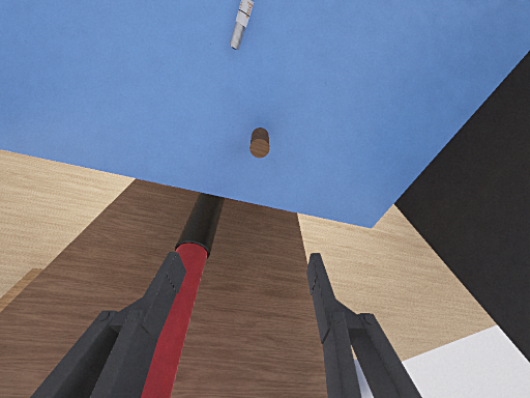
the battery at (240, 24) left/right from fingers (cm): 1.9 to the left
Euclidean distance to the cylinder at (259, 142) from fingertips (cm): 19.7
the spot at (150, 176) sideways correction (cm): 21.8 to the left
distance, fingertips to the spot at (140, 128) (cm): 31.8
